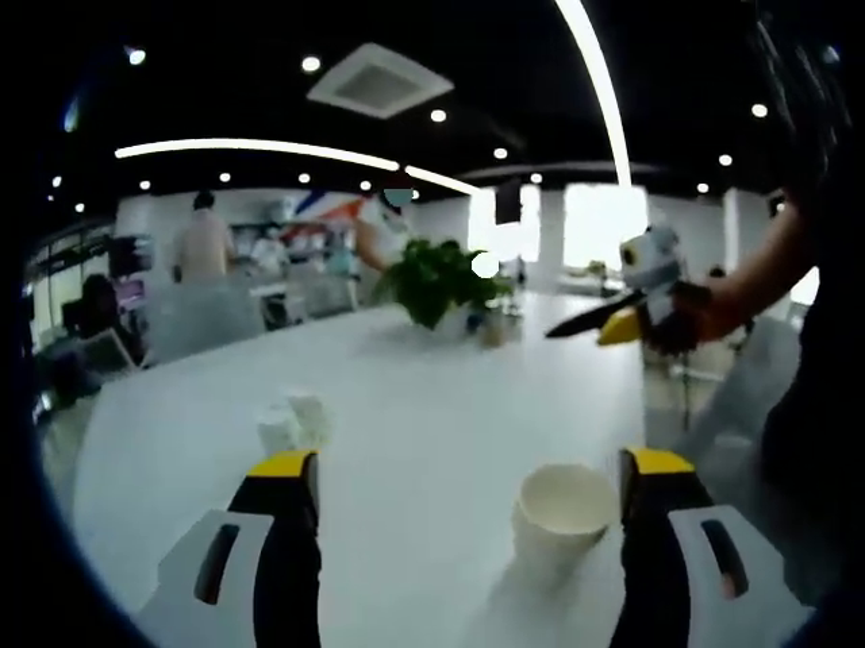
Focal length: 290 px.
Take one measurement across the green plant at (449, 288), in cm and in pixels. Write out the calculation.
Actual size: about 27.7 cm
Opposite edges: (401, 256), (480, 308)
Size in the image = sqrt((480 - 401)^2 + (308 - 256)^2) = 95 px
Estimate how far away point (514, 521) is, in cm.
17.2
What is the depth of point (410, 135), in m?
3.503
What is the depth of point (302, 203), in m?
4.481
